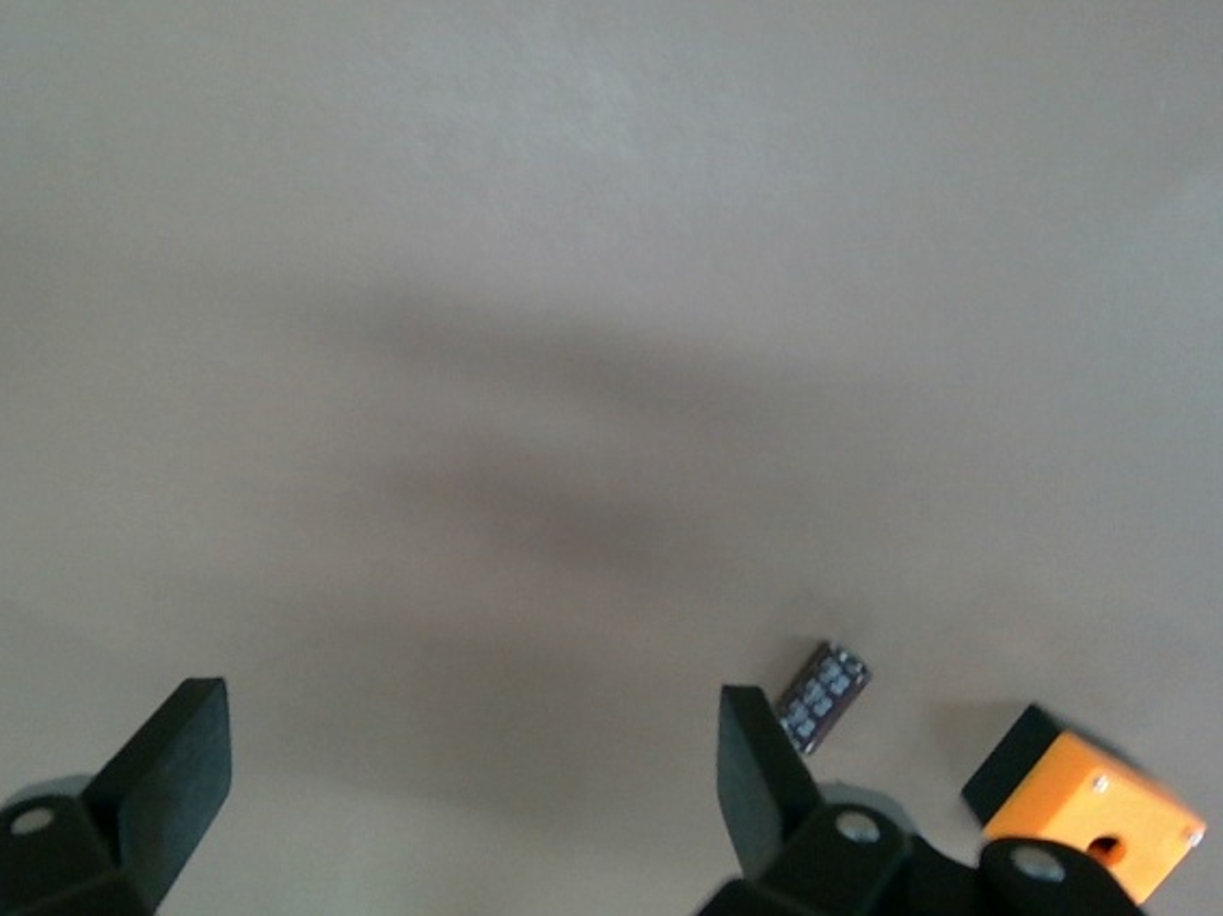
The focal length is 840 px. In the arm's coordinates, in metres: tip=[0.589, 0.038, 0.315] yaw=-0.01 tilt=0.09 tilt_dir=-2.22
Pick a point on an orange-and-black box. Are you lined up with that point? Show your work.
Orange-and-black box: pixel (1096, 806)
Going straight down, the gripper lands at: (540, 403)
Offset right in the picture ~ 0.298 m
Offset up in the picture ~ -0.210 m
Picture right, in the arm's axes = (cos(yaw), sin(yaw)) = (cos(-0.01), sin(-0.01)) = (1.000, -0.010)
Picture up, in the arm's axes = (-sin(yaw), cos(yaw)) = (0.010, 1.000)
Move = offset right * picture right + offset up * picture up = 0.298 * (1.000, -0.010) + (-0.210) * (0.010, 1.000) = (0.296, -0.213) m
New position = tip + move = (0.589, 0.038) + (0.296, -0.213) = (0.885, -0.175) m
Distance to move = sqrt(0.296**2 + (-0.213)**2) = 0.365 m
Lined up (within 0.02 m)? 0.365 >= 0.02, so no
